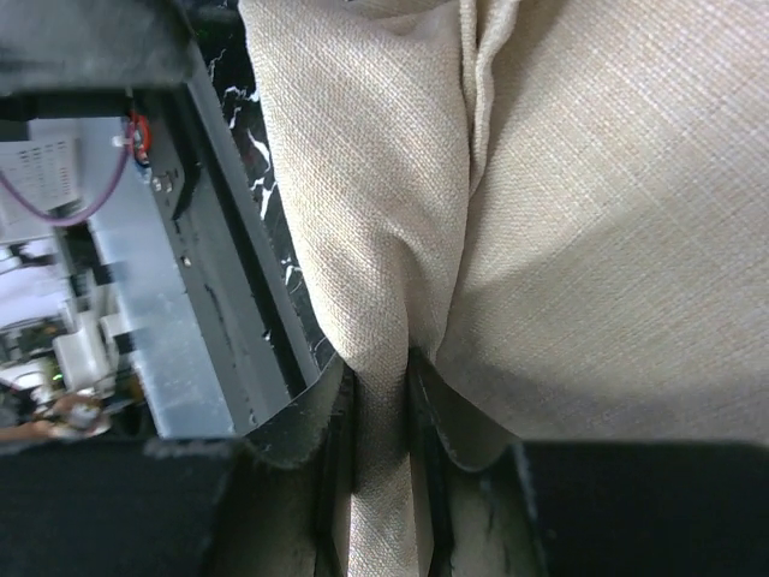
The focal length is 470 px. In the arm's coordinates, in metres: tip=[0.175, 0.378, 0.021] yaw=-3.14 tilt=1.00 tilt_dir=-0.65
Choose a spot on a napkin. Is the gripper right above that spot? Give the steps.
Napkin: at (577, 216)
Spot straight below the gripper: (415, 343)
Gap right in the picture ~ 0.052 m
Gap up in the picture ~ 0.049 m
Picture right, in the arm's axes = (cos(yaw), sin(yaw)) = (cos(-3.14), sin(-3.14)) = (-1.000, -0.002)
Picture up, in the arm's axes = (-sin(yaw), cos(yaw)) = (0.002, -1.000)
Move = gap right * picture right + gap up * picture up = 0.052 * (-1.000, -0.002) + 0.049 * (0.002, -1.000) = (-0.052, -0.049) m
New position = tip + move = (0.175, 0.378) + (-0.052, -0.049) = (0.123, 0.329) m
Distance to move = sqrt((-0.052)**2 + (-0.049)**2) = 0.071 m
Lined up (within 0.02 m)? 0.071 >= 0.02, so no
